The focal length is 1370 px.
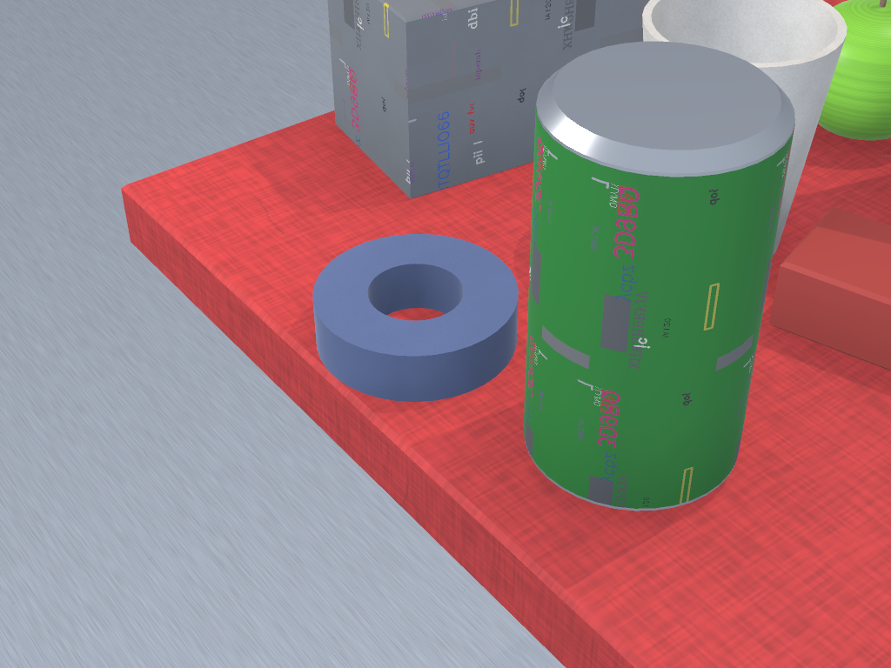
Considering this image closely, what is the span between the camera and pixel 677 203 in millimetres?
333

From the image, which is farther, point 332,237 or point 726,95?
point 332,237

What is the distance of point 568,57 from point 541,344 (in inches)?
7.50

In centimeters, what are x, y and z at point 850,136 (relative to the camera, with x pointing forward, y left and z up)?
(56.0, -16.5, 8.0)

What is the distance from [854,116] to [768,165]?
22.9 centimetres

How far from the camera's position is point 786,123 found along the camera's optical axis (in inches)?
13.48

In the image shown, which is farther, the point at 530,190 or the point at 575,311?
the point at 530,190

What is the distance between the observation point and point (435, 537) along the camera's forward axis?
0.432 m

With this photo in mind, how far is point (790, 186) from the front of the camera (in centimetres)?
48.1

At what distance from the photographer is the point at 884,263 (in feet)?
1.491

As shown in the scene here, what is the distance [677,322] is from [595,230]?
34mm

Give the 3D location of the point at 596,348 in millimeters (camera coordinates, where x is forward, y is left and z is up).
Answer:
(366, -40, -4)

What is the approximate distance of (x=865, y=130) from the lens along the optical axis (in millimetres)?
551

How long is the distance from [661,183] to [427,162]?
0.212 m

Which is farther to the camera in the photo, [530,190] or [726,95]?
[530,190]

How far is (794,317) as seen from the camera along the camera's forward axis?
46.3 centimetres

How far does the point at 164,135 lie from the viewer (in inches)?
87.95

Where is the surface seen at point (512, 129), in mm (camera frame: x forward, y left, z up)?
(543, -27, 81)

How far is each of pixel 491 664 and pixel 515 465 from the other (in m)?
1.016

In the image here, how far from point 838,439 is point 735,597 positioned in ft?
0.251

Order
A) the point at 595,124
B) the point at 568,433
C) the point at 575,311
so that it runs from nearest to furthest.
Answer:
1. the point at 595,124
2. the point at 575,311
3. the point at 568,433

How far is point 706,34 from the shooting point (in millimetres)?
496

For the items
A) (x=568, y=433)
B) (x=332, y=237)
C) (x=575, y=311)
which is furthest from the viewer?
(x=332, y=237)
